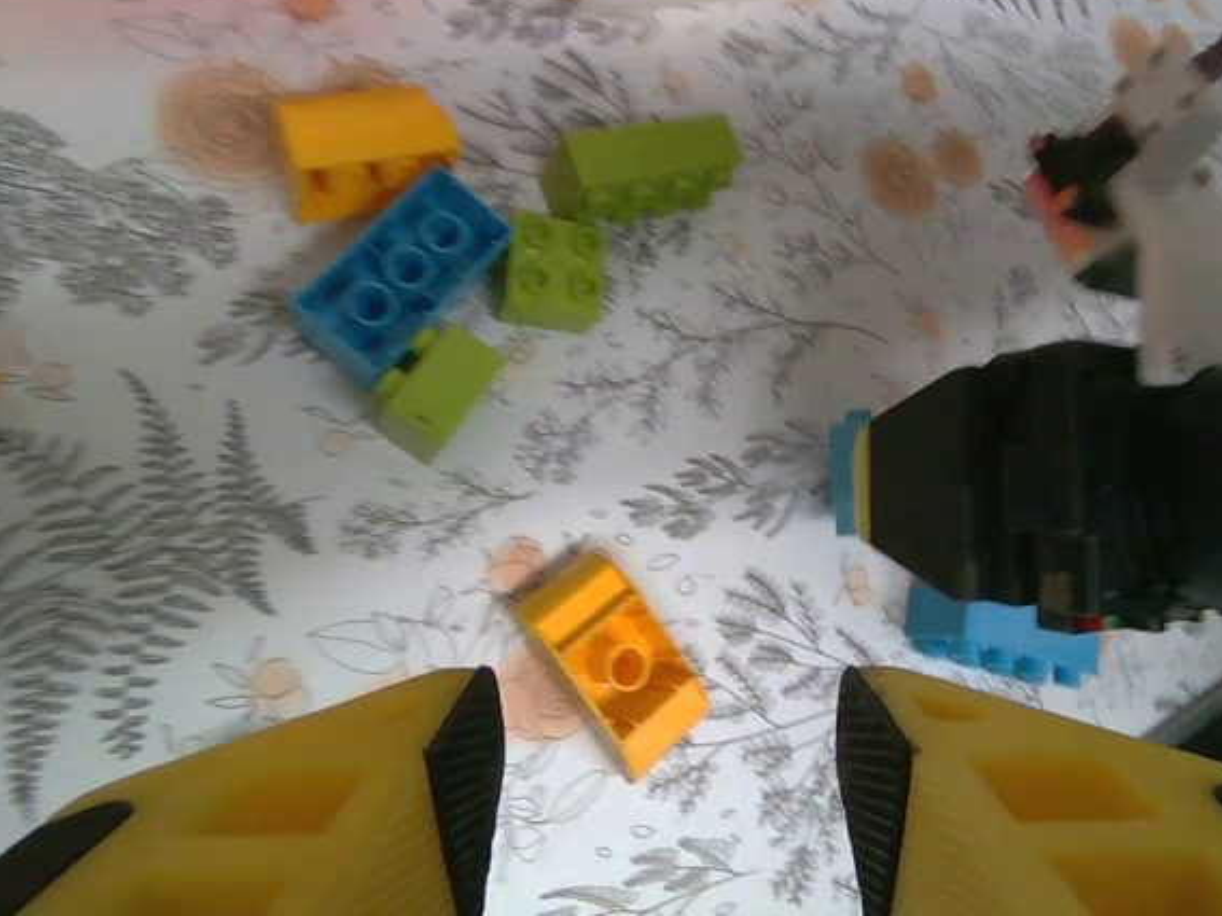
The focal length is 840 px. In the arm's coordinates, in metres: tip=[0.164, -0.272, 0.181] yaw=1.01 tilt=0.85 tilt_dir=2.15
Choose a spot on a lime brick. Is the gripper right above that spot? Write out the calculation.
Lime brick: at (552, 281)
Going straight down, the gripper lands at: (417, 679)
Error right in the image ~ 0.030 m
Error up in the image ~ 0.118 m
Image right, in the arm's axes = (cos(yaw), sin(yaw)) = (cos(1.01), sin(1.01)) = (0.532, 0.847)
Image up, in the arm's axes = (-sin(yaw), cos(yaw)) = (-0.847, 0.532)
Move = error right * image right + error up * image up = 0.030 * (0.532, 0.847) + 0.118 * (-0.847, 0.532) = (-0.084, 0.088) m
New position = tip + move = (0.164, -0.272) + (-0.084, 0.088) = (0.080, -0.184) m
Distance to move = sqrt((-0.084)**2 + 0.088**2) = 0.122 m
Lined up (within 0.02 m)? 0.122 >= 0.02, so no
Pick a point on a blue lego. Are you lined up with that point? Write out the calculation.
Blue lego: at (983, 634)
Going straight down, the gripper lands at: (417, 679)
Error right in the image ~ 0.187 m
Error up in the image ~ 0.011 m
Image right, in the arm's axes = (cos(yaw), sin(yaw)) = (cos(1.01), sin(1.01)) = (0.532, 0.847)
Image up, in the arm's axes = (-sin(yaw), cos(yaw)) = (-0.847, 0.532)
Move = error right * image right + error up * image up = 0.187 * (0.532, 0.847) + 0.011 * (-0.847, 0.532) = (0.090, 0.164) m
New position = tip + move = (0.164, -0.272) + (0.090, 0.164) = (0.254, -0.108) m
Distance to move = sqrt(0.090**2 + 0.164**2) = 0.187 m
Lined up (within 0.02 m)? 0.187 >= 0.02, so no
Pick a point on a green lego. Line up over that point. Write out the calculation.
Green lego: at (619, 173)
Going straight down, the gripper lands at: (417, 679)
Error right in the image ~ 0.047 m
Error up in the image ~ 0.155 m
Image right, in the arm's axes = (cos(yaw), sin(yaw)) = (cos(1.01), sin(1.01)) = (0.532, 0.847)
Image up, in the arm's axes = (-sin(yaw), cos(yaw)) = (-0.847, 0.532)
Move = error right * image right + error up * image up = 0.047 * (0.532, 0.847) + 0.155 * (-0.847, 0.532) = (-0.106, 0.122) m
New position = tip + move = (0.164, -0.272) + (-0.106, 0.122) = (0.058, -0.150) m
Distance to move = sqrt((-0.106)**2 + 0.122**2) = 0.162 m
Lined up to begin with (within 0.02 m)? 0.162 >= 0.02, so no
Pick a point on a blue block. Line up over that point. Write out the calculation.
Blue block: at (438, 238)
Going straight down, the gripper lands at: (417, 679)
Error right in the image ~ -0.005 m, ignoring height (the point only appears right of the landing spot because of the viewpoint)
Error up in the image ~ 0.129 m
Image right, in the arm's axes = (cos(yaw), sin(yaw)) = (cos(1.01), sin(1.01)) = (0.532, 0.847)
Image up, in the arm's axes = (-sin(yaw), cos(yaw)) = (-0.847, 0.532)
Move = error right * image right + error up * image up = -0.005 * (0.532, 0.847) + 0.129 * (-0.847, 0.532) = (-0.112, 0.064) m
New position = tip + move = (0.164, -0.272) + (-0.112, 0.064) = (0.052, -0.208) m
Distance to move = sqrt((-0.112)**2 + 0.064**2) = 0.129 m
Lined up to begin with (within 0.02 m)? 0.129 >= 0.02, so no
